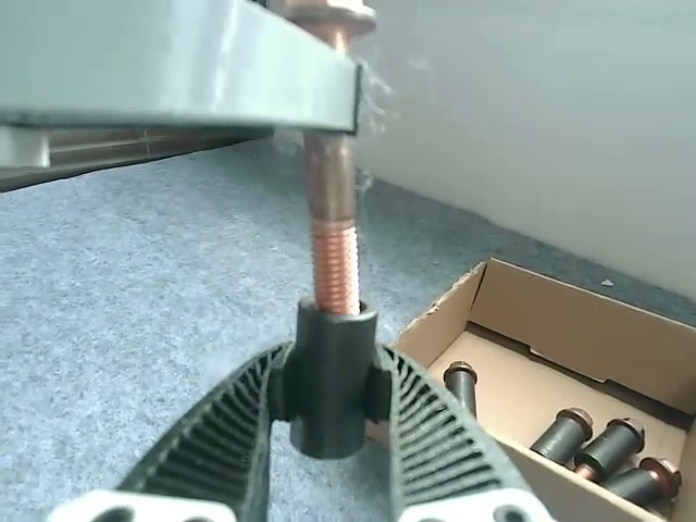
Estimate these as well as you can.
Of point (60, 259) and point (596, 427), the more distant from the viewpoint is point (60, 259).
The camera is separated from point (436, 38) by 528 millimeters.
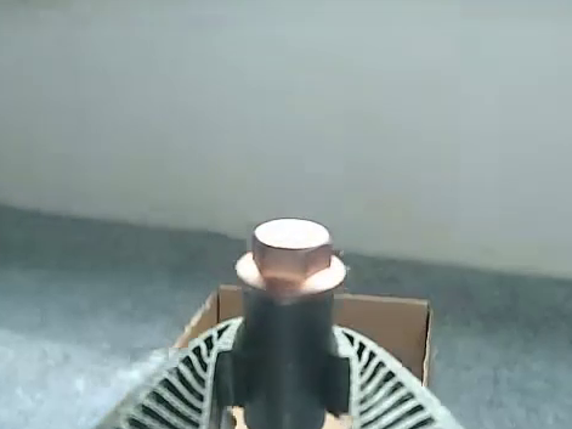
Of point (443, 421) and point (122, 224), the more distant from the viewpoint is point (122, 224).
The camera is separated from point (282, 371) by 106 millimeters.
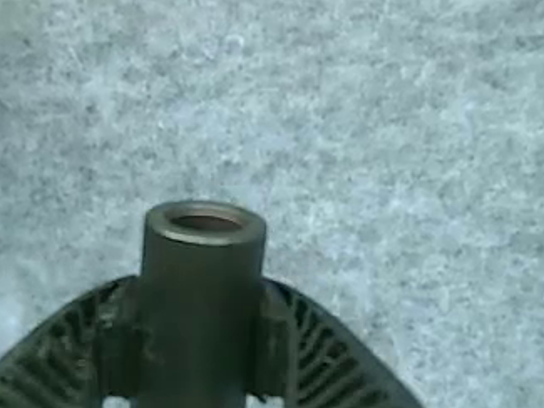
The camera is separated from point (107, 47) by 166 millimeters.
